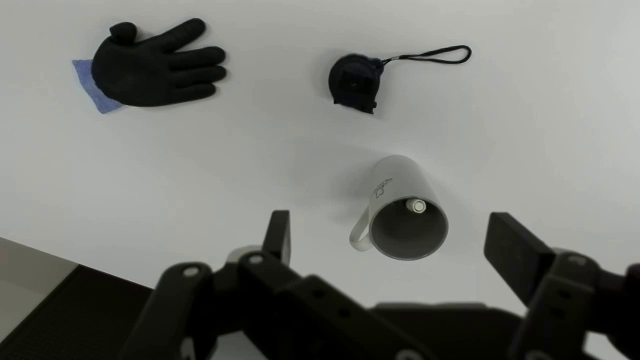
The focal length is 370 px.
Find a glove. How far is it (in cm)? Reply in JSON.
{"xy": [145, 75], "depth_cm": 44.7}
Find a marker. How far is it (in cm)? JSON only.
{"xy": [416, 205], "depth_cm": 37.0}
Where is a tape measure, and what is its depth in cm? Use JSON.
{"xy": [355, 79], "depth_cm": 42.4}
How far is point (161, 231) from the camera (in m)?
0.58
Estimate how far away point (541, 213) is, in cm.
52.4
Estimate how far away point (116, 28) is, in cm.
42.2
